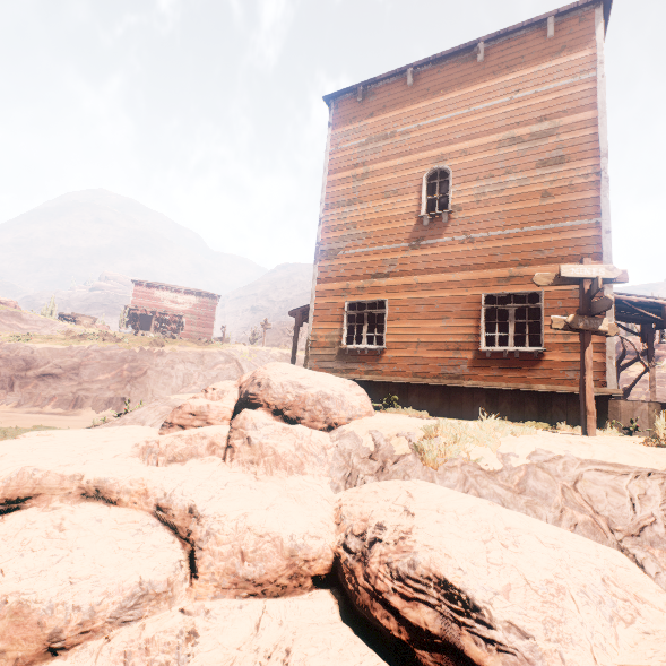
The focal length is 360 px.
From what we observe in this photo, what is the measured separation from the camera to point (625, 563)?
9.88 ft

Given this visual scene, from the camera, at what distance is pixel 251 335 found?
52548 mm

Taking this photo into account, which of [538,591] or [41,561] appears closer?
[538,591]

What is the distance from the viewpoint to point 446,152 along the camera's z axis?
36.0 ft

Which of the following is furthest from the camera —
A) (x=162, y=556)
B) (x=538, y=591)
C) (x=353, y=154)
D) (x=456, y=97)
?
(x=353, y=154)

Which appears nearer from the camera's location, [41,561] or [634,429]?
[41,561]

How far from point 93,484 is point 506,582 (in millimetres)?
4003

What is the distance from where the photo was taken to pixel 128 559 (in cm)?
323

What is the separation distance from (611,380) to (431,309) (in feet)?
14.3

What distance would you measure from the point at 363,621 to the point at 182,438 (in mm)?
3313

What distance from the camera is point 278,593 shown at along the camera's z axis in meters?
3.39

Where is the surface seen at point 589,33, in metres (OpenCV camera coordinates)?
(6.72, -7.83, 9.72)

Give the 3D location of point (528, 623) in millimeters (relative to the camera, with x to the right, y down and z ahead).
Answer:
(1221, 1818, 2254)

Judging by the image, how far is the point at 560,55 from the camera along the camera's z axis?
9959 millimetres

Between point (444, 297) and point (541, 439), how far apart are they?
597 cm

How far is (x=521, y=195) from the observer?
9.72 metres

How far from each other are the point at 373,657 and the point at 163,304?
47549 millimetres

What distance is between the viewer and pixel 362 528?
3.55 meters

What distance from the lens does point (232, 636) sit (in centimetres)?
284

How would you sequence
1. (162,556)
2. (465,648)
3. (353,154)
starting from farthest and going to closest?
(353,154) > (162,556) > (465,648)

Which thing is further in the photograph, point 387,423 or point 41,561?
point 387,423

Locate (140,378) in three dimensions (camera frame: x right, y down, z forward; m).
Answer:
(-14.41, 3.42, 26.81)

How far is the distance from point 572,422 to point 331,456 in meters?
6.27
